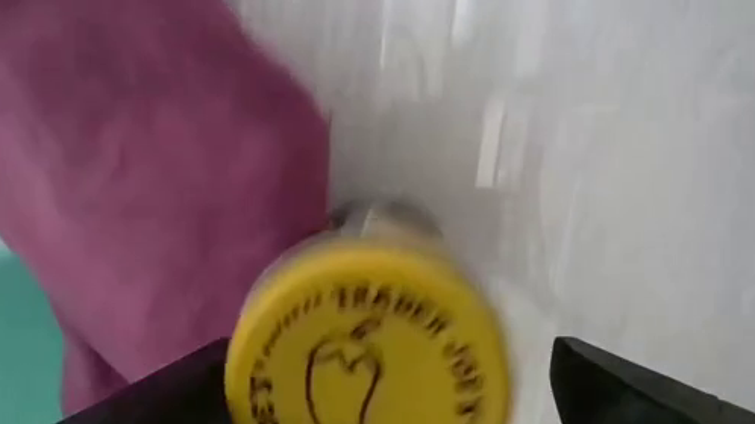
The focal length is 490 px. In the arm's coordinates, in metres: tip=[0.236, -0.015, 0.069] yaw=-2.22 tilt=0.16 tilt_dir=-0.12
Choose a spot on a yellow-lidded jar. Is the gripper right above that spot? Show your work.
Yellow-lidded jar: pixel (369, 383)
Where the gripper would land: (402, 362)
Gap right in the image ≈ -0.006 m
Gap up in the image ≈ 0.009 m (measured in the arm's xy plane; from this camera angle, the point appears below the landing spot)
Image right, in the arm's axes = (cos(yaw), sin(yaw)) = (cos(-2.22), sin(-2.22)) = (-0.605, -0.797)
Image up, in the arm's axes = (-sin(yaw), cos(yaw)) = (0.797, -0.605)
Move = gap right · image right + gap up · image up = -0.006 · (-0.605, -0.797) + 0.009 · (0.797, -0.605) = (0.011, -0.001) m
Goal = tip + move = (0.236, -0.015) + (0.011, -0.001) = (0.247, -0.016) m
Length of the move = √(0.011² + (-0.001)²) = 0.011 m
Lined up (within 0.02 m)? 0.011 < 0.02, so yes
